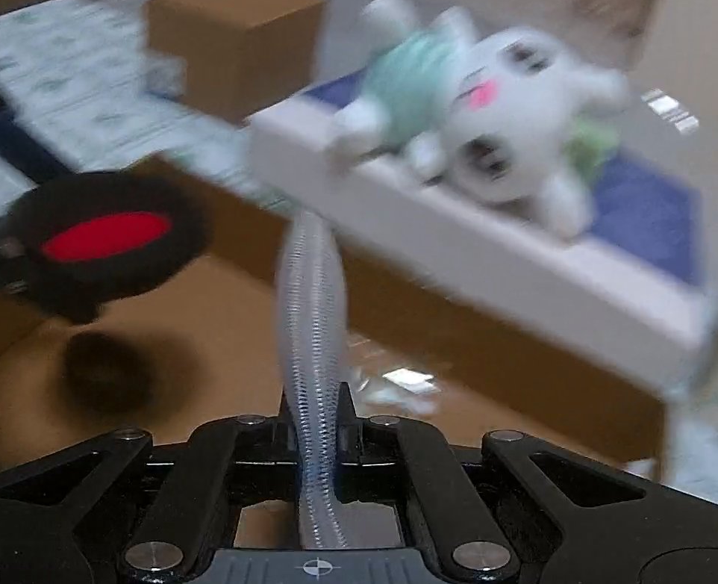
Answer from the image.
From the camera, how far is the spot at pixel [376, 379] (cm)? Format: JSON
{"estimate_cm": 31.1}
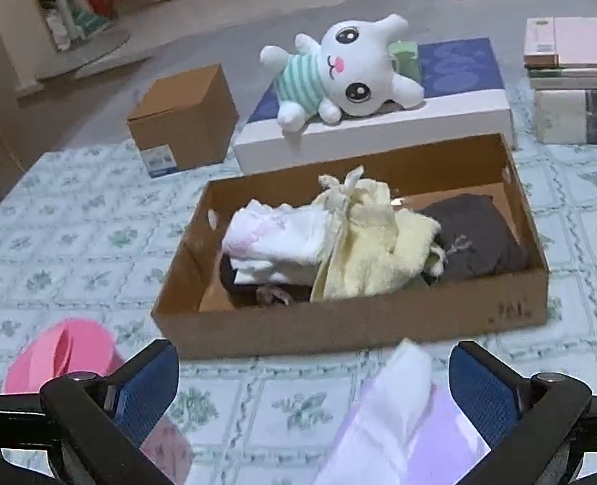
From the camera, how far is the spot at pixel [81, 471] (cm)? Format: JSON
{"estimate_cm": 7.0}
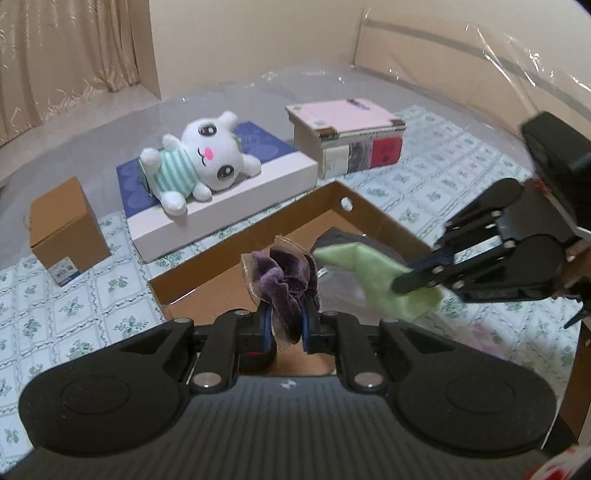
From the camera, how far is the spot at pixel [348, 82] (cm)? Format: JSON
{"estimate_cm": 117.9}
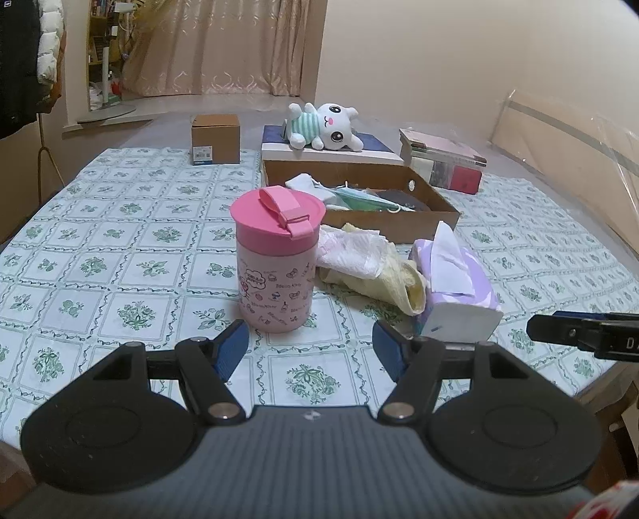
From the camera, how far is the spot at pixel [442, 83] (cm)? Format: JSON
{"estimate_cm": 139.7}
